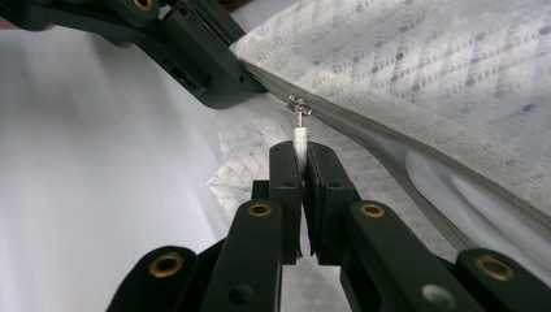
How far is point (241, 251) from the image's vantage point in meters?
0.053

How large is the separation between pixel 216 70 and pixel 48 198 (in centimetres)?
12.3

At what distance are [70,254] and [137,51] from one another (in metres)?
0.120

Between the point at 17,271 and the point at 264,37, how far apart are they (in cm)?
15.9

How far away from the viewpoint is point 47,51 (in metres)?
0.180

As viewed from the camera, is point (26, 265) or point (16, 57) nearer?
point (26, 265)

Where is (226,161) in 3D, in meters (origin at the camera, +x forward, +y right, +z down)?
(0.144, -0.025, 0.003)

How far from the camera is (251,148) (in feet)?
0.468

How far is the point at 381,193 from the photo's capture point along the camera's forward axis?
127mm

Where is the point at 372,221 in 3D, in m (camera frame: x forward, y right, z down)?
(0.062, 0.021, 0.014)

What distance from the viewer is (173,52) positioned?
87 mm

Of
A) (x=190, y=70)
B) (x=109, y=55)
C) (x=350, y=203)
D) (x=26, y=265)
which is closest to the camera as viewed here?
(x=350, y=203)

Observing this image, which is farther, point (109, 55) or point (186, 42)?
point (109, 55)

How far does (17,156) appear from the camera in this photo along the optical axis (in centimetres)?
15.6

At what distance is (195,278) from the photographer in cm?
5.3

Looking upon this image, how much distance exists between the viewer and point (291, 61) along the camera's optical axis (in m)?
0.096

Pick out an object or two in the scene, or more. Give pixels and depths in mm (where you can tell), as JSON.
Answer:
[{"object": "metal zipper slider", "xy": [299, 103], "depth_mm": 92}, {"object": "grey zipper track", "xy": [442, 161]}]

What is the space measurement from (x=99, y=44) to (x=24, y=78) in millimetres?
50
